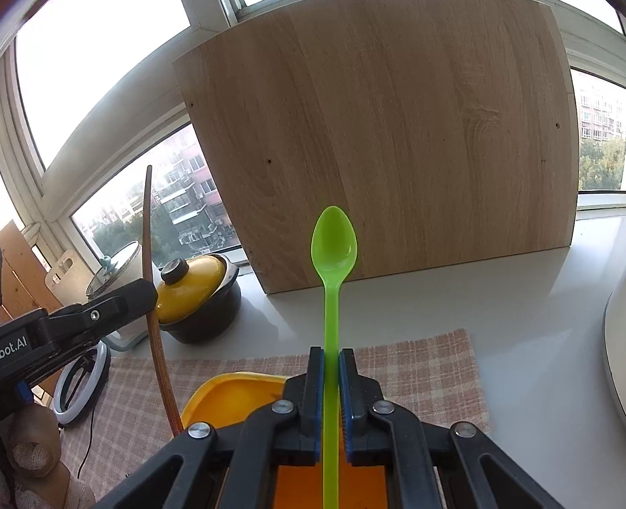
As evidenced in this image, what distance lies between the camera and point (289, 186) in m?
0.35

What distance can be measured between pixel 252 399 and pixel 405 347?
19.0 centimetres

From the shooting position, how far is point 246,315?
0.42 metres

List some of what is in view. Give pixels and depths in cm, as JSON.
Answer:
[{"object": "green spoon", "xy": [333, 261], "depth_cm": 13.8}, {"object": "orange container", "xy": [232, 387], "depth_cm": 16.3}]

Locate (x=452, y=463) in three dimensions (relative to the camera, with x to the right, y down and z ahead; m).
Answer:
(0.039, 0.058, 0.050)

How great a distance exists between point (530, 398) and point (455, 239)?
9.38 inches

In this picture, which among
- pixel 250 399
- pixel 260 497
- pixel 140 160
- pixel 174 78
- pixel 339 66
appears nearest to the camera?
pixel 260 497

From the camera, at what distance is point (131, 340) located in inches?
17.32

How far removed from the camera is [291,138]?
0.31m

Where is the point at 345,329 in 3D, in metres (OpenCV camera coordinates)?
(0.043, 0.098, 0.339)

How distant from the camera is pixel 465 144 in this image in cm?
27.7

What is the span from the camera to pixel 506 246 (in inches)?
13.01

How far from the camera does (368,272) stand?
39.6 centimetres

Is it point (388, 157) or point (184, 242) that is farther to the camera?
point (184, 242)

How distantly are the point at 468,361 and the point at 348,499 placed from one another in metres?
0.19

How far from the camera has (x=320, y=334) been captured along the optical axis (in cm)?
34.5

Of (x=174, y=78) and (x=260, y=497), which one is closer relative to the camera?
(x=260, y=497)

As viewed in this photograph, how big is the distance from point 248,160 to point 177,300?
226 millimetres
